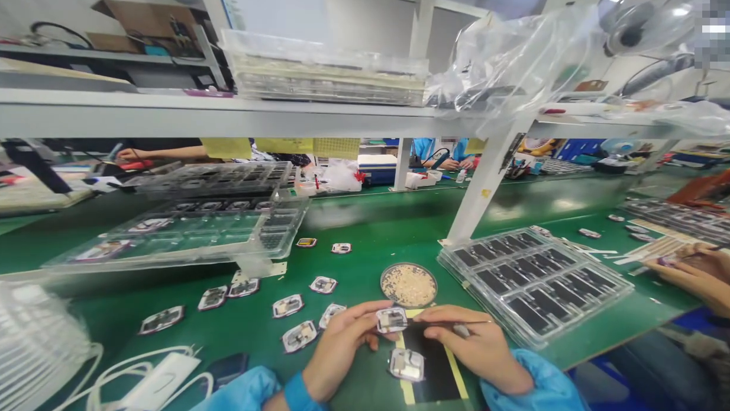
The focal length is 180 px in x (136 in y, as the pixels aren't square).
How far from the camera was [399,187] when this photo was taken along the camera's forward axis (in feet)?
2.798

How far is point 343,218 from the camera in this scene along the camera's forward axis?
68.8cm

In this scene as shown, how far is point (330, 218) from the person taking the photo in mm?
692

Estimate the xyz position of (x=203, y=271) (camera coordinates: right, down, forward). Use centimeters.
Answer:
(-33.7, 18.3, 42.2)

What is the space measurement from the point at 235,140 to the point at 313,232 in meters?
0.452

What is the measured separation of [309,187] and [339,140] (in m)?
0.293

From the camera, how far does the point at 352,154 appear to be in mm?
679

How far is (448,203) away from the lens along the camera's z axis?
779 mm

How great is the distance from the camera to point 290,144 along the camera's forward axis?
633mm

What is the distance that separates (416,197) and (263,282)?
68.3cm

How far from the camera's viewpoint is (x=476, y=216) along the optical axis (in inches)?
16.27

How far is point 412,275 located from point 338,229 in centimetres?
30.0

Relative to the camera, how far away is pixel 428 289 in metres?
0.369

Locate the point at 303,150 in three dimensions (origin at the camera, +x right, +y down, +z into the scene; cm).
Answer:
(-21.0, -25.3, 65.1)

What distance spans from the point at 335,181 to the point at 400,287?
0.619 metres

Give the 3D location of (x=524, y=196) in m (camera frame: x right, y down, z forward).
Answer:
(1.203, -0.092, 1.290)

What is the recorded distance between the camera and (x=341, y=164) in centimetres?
84.0

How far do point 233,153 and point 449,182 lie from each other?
94.6cm
